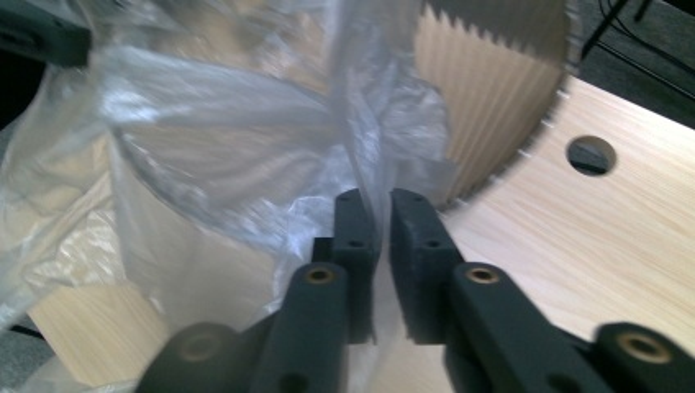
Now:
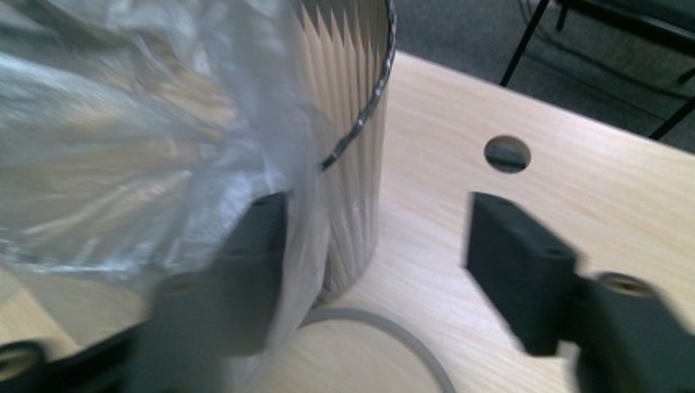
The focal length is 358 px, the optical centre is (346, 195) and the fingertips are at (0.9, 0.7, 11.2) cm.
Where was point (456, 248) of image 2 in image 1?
[526, 244]
